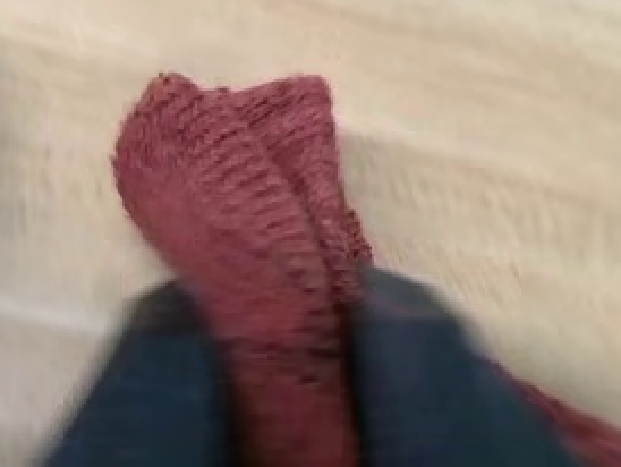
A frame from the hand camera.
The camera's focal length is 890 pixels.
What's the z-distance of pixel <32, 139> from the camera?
Seen from the camera, pixel <32, 139> lies at a depth of 11.7 cm.
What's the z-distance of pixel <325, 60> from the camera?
Seen from the camera, pixel <325, 60> lies at a depth of 13.3 cm.
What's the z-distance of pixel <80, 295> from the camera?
Seen from the camera, pixel <80, 295> lies at a depth of 10.9 cm.
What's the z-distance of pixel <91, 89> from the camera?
Seen from the camera, pixel <91, 89> lies at a depth of 12.3 cm.
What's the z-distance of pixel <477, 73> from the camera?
Seen from the camera, pixel <477, 73> lies at a depth of 13.7 cm.
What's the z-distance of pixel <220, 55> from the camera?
Seen from the camera, pixel <220, 55> lies at a depth of 12.9 cm.
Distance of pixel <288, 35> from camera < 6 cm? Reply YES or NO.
NO.
